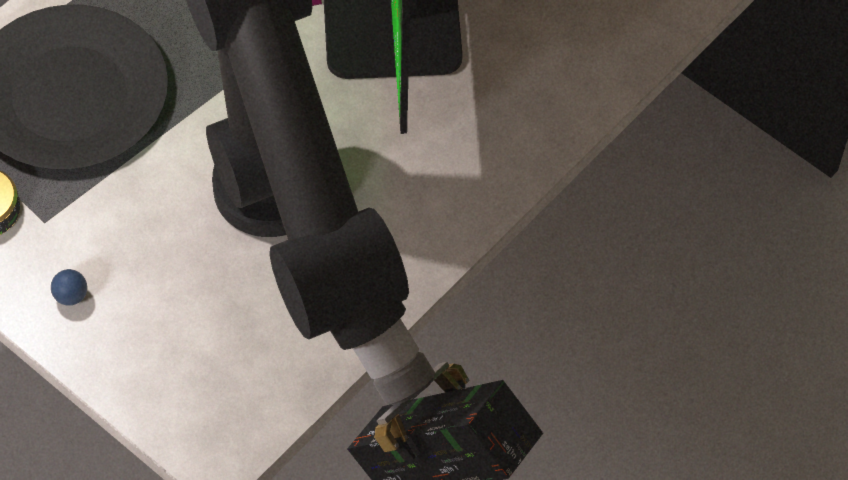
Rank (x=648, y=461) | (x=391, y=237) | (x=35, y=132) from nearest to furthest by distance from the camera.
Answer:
(x=391, y=237), (x=35, y=132), (x=648, y=461)

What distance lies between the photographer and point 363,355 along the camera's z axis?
99.43 inches

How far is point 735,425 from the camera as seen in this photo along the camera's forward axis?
379.8 centimetres

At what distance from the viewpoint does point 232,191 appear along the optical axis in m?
2.837

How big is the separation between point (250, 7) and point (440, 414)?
478mm

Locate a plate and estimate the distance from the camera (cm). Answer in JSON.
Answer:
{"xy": [77, 86], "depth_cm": 299.0}

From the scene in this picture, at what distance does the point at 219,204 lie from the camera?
2884 mm

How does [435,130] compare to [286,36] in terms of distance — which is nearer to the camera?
[286,36]

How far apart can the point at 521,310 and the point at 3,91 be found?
1.177m

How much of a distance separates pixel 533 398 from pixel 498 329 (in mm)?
135

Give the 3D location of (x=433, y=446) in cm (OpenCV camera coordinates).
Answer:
(1.0, 21.6, 252.1)

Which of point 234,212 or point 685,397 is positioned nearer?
point 234,212

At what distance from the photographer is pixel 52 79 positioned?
299.5cm

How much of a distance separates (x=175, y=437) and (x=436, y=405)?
0.356 m

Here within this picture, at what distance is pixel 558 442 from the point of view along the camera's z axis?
3.777 m

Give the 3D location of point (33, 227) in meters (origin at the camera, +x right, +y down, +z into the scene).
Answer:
(-0.467, -0.015, 2.890)

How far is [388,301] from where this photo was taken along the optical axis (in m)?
2.511

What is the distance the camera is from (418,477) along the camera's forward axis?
2.576 metres

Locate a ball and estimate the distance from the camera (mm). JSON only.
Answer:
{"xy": [68, 287], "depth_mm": 2803}
